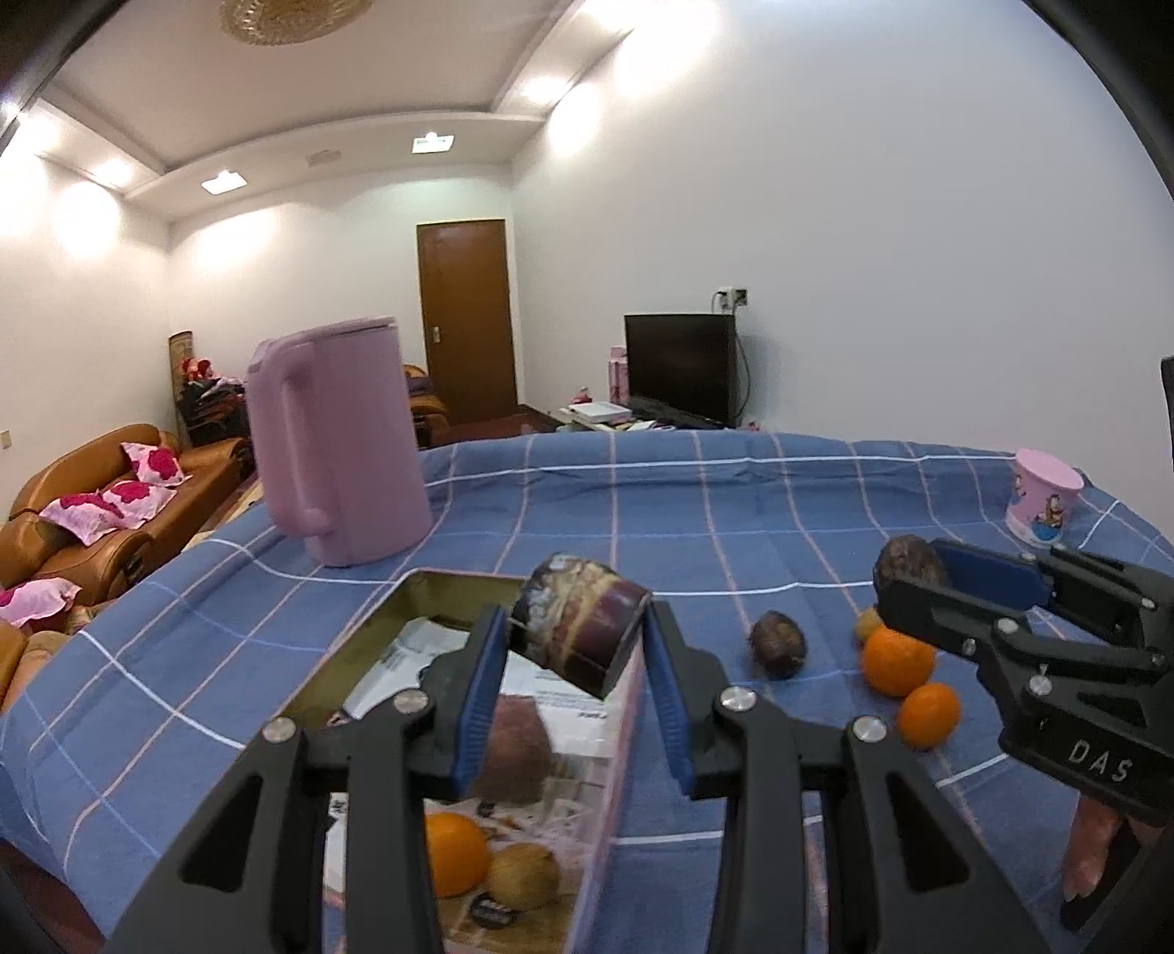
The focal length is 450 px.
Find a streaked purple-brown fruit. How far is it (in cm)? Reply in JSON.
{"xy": [579, 632], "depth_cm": 10.8}
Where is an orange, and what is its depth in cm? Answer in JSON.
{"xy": [456, 855], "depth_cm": 11.6}
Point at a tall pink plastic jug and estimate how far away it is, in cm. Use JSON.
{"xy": [338, 439], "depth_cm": 33.6}
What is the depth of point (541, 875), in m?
0.116
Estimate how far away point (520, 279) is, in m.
3.926
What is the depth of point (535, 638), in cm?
11.1
